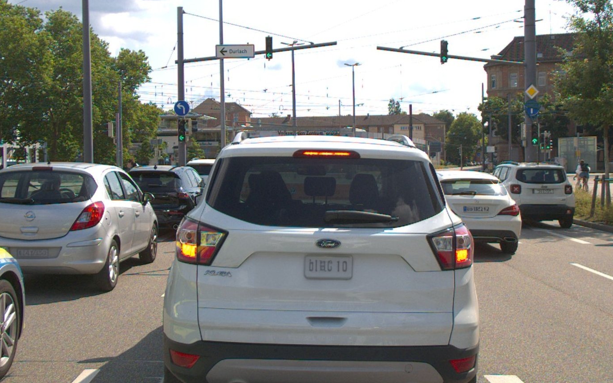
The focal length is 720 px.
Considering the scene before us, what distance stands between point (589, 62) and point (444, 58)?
29.7 ft

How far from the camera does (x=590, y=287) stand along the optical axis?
9.51 meters

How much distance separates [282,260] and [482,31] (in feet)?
90.6

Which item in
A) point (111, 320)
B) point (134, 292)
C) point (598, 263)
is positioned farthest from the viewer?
point (598, 263)

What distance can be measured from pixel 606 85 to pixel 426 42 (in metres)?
10.6

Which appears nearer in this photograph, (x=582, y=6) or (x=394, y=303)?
(x=394, y=303)

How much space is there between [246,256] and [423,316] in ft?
3.04

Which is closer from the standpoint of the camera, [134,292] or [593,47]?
[134,292]

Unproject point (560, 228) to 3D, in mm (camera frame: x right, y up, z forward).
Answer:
(6396, -886, 18219)

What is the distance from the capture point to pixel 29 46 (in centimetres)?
7477

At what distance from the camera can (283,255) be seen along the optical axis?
362 centimetres

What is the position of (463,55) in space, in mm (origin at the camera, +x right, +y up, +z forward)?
(6229, 5131, 28433)

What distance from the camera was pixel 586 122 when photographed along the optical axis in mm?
20841

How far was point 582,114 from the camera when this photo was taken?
20073 mm

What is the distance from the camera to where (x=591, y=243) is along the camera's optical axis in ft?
48.0

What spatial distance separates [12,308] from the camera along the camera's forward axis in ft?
17.2

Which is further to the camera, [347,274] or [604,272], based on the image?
[604,272]

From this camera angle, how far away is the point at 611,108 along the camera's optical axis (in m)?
18.8

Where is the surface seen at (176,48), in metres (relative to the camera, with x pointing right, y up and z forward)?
(-5.39, 5.64, 29.50)

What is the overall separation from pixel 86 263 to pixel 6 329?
9.93 feet

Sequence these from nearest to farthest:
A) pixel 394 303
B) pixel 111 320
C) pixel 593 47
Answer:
pixel 394 303, pixel 111 320, pixel 593 47

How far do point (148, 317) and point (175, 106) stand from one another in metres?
21.1

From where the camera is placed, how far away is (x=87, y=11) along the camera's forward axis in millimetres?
21277
